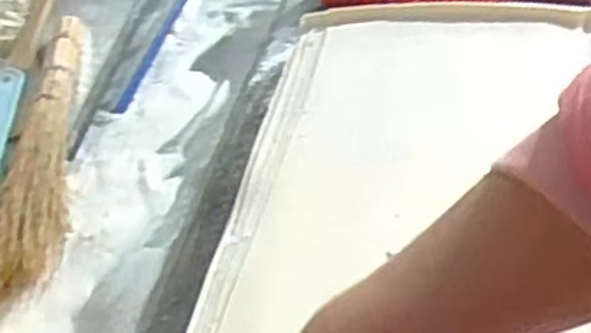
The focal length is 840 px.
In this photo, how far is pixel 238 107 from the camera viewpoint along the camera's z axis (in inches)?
31.22

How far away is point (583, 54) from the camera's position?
635mm

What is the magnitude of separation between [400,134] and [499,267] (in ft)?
0.911

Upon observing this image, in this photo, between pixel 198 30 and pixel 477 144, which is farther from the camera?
pixel 198 30

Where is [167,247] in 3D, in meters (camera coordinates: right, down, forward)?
(-0.104, 0.066, 0.705)

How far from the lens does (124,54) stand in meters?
0.875

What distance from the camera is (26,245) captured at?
2.256 feet

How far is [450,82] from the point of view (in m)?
0.640

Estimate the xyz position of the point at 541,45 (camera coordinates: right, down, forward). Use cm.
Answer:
(19.3, -9.5, 64.8)

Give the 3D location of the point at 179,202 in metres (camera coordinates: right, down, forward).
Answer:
(-0.099, 0.030, 0.733)

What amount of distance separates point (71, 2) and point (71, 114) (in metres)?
0.189

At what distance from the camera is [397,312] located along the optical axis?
1.192 ft

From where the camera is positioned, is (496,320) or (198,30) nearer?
(496,320)

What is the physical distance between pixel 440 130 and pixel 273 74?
9.86 inches

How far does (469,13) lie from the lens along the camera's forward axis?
0.686m

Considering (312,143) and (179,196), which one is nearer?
(312,143)

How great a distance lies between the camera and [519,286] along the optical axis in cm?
35.6

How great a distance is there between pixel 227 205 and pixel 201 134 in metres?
0.118

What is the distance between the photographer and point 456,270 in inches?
14.04

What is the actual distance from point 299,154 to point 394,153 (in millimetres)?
69

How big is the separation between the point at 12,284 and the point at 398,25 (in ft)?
1.227

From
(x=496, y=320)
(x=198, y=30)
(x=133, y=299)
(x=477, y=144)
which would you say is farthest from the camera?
(x=198, y=30)

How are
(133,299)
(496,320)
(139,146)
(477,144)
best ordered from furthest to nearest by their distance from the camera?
(139,146), (133,299), (477,144), (496,320)
